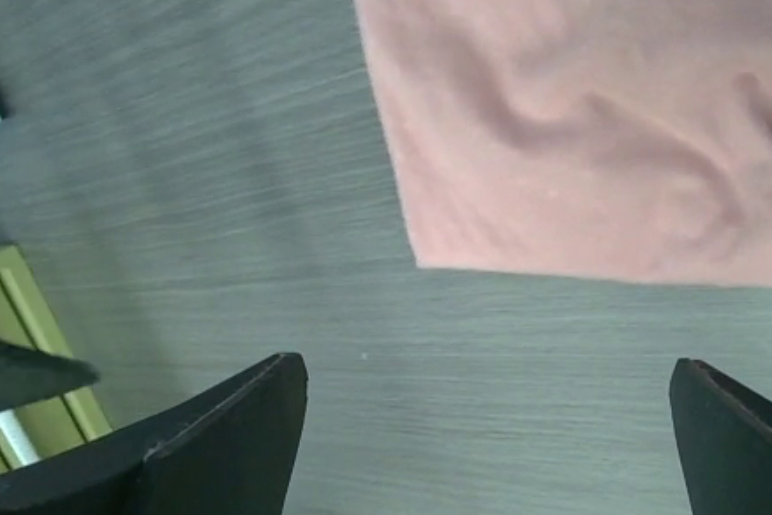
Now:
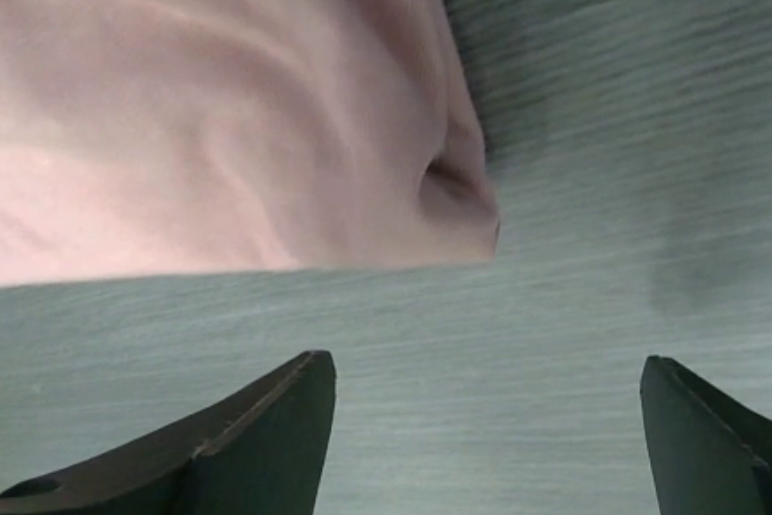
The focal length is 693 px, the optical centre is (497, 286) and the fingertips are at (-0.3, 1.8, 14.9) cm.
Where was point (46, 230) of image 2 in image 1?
[508, 234]
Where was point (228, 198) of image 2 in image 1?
[648, 231]
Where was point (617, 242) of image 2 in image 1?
out of view
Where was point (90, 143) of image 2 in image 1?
[595, 188]
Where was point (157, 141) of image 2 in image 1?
[632, 193]
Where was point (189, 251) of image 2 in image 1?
[598, 260]
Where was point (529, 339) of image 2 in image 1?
out of view
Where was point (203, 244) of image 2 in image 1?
[610, 257]
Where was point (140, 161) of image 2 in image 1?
[613, 202]
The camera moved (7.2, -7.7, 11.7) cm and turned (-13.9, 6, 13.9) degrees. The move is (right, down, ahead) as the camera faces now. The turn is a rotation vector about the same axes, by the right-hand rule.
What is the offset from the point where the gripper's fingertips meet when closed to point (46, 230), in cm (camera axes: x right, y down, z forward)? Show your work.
In image 1: (508, 234)
Lens distortion: small
Without the rotation = (508, 234) rotated by (13.9, -6, -13.9) degrees = (400, 67)
Parallax in x = 400 − 46 = 354 px
Pixels from centre = 400 − 497 = -97 px
Depth = (focal length × move right − pixels from centre × move ahead) ÷ parallax = (693 × 7.2 − (-97) × 11.7) ÷ 354 = (4989.6 − (-1134.9)) ÷ 354 = 6124.5 ÷ 354 = 17.3 cm
Right of the camera = (x − centre x) × depth ÷ focal length = (46 − 497) × 17.3 ÷ 693 = -11.3 cm
Down from the camera = (y − centre y) × depth ÷ focal length = (230 − 286) × 17.3 ÷ 693 = -1.4 cm
From the fingertips = (right, down, depth) − fingertips = (-11.3, -1.4, 17.3) − (-0.3, 1.8, 14.9) = (-11.0, -3.2, 2.4) cm
Between the fingers? no
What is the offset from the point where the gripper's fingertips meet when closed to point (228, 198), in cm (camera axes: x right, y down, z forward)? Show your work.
In image 1: (648, 231)
Lens distortion: small
Without the rotation = (648, 231) rotated by (13.9, -6, -13.9) degrees = (541, 31)
Parallax in x = 541 − 228 = 313 px
Pixels from centre = 541 − 497 = 44 px
Depth = (focal length × move right − pixels from centre × move ahead) ÷ parallax = (693 × 7.2 − 44 × 11.7) ÷ 313 = (4989.6 − 514.8) ÷ 313 = 4474.8 ÷ 313 = 14.3 cm
Right of the camera = (x − centre x) × depth ÷ focal length = (228 − 497) × 14.3 ÷ 693 = -5.6 cm
Down from the camera = (y − centre y) × depth ÷ focal length = (198 − 286) × 14.3 ÷ 693 = -1.8 cm
From the fingertips = (right, down, depth) − fingertips = (-5.6, -1.8, 14.3) − (-0.3, 1.8, 14.9) = (-5.3, -3.6, -0.6) cm
Between the fingers? no
